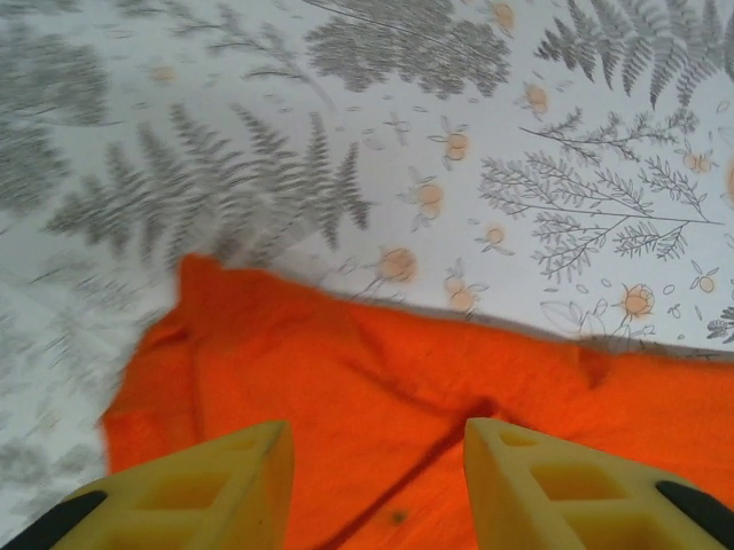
If I'm looking through this camera, how far away is point (593, 210)?
a. 10 inches
b. 5 inches
-> a
Say which is nearer to the lens: point (342, 197) or point (132, 419).
a. point (132, 419)
b. point (342, 197)
-> a
What is the depth value of point (395, 513)?
a. 4 inches
b. 8 inches
c. 14 inches
d. 2 inches
-> b
